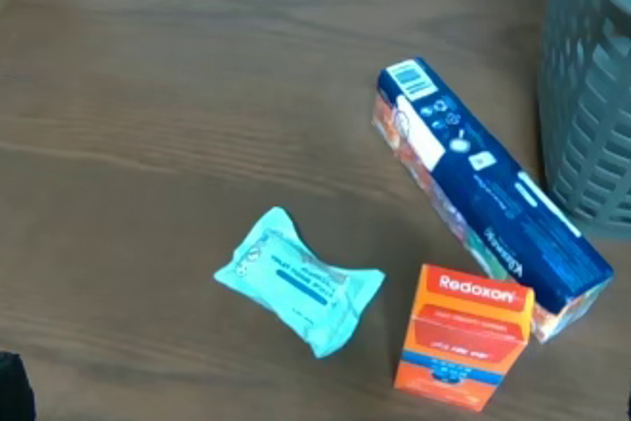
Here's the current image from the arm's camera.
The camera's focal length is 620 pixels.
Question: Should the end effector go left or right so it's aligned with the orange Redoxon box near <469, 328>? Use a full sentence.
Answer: The orange Redoxon box near <469, 328> lies to the gripper's right.

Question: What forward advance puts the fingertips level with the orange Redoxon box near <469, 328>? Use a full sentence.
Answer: Projected onto the approach axis, the distance from the fingertips to the orange Redoxon box near <469, 328> comes to 0.22 m.

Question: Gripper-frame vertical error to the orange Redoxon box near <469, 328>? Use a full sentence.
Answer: The TCP, moving up or down in the gripper's frame to center on the orange Redoxon box near <469, 328>, needs to go 0.17 m down.

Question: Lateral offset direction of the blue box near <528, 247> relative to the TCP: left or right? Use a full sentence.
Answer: To reach the blue box near <528, 247>, the hand has to go right.

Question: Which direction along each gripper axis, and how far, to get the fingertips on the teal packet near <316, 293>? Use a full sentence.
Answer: The fingertips will meet the teal packet near <316, 293> after a gripper-frame move of 0.01 m left, 0.23 m down and 0.32 m forward.

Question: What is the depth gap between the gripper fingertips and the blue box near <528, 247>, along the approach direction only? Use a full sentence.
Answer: The forward offset of the blue box near <528, 247> from the gripper's fingertips along the tool axis is 0.32 m.

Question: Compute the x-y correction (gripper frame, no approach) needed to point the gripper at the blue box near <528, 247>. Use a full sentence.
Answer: To line the gripper up with the blue box near <528, 247> in its own frame, it should move 0.15 m right and 0.19 m down.

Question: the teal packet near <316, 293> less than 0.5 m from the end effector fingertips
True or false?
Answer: true

